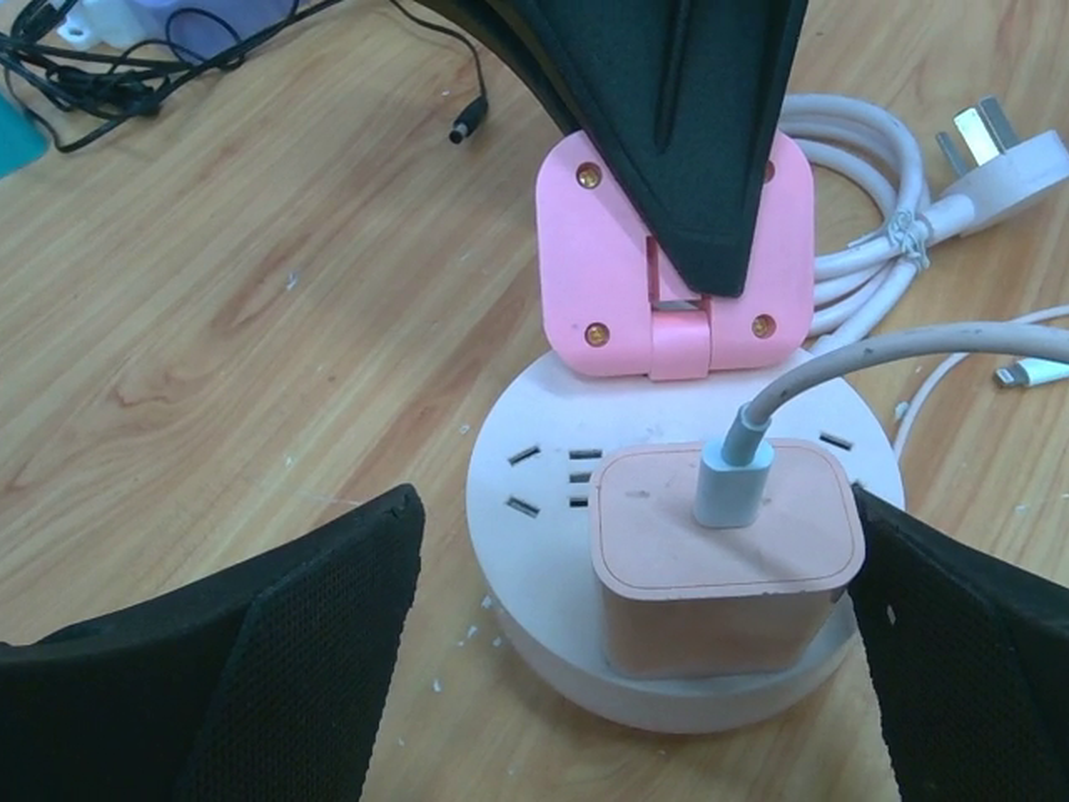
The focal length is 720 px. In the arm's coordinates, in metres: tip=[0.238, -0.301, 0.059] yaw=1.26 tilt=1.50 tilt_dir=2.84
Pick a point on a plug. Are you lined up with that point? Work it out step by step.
Plug: pixel (1018, 167)
Going straight down, the gripper lands at: (655, 586)
Offset right in the picture: about 0.112 m
Offset up in the picture: about 0.109 m
Picture right, in the arm's axes = (cos(yaw), sin(yaw)) = (cos(1.26), sin(1.26)) = (0.306, 0.952)
Picture up, in the arm's axes = (-sin(yaw), cos(yaw)) = (-0.952, 0.306)
Move = offset right * picture right + offset up * picture up = 0.112 * (0.306, 0.952) + 0.109 * (-0.952, 0.306) = (-0.069, 0.140) m
New position = tip + move = (0.238, -0.301) + (-0.069, 0.140) = (0.169, -0.161) m
Distance to move = sqrt((-0.069)^2 + 0.140^2) = 0.156 m
Lined up (within 0.02 m)? 0.156 >= 0.02, so no
